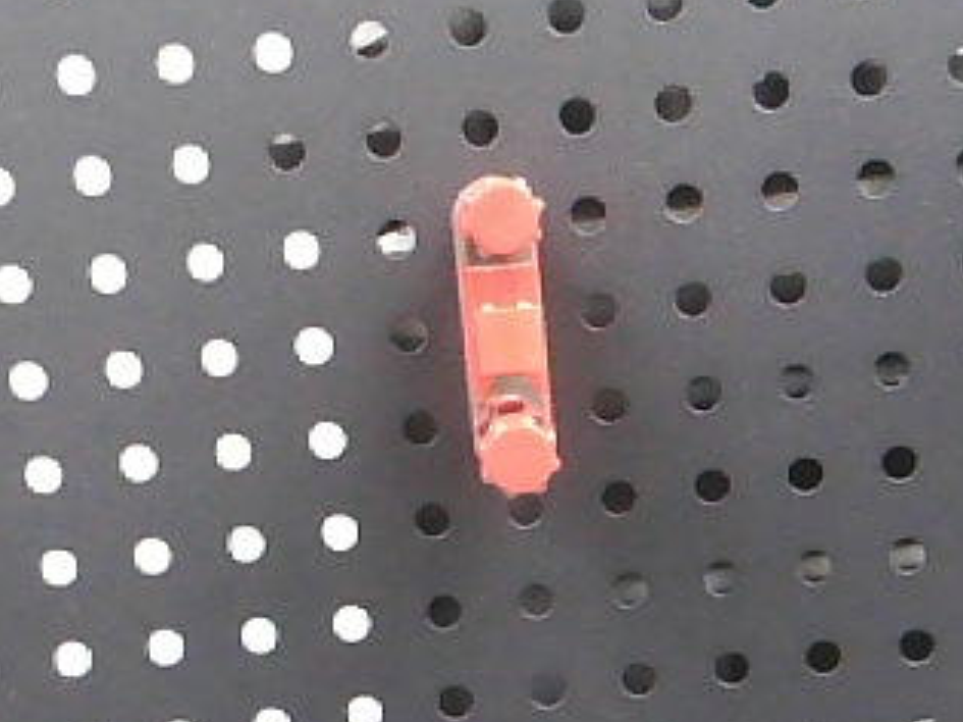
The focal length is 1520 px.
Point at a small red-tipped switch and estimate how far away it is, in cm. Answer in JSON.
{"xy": [499, 215], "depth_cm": 22.3}
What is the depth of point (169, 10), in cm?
25.1
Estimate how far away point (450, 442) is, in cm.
26.2
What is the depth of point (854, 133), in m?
0.257
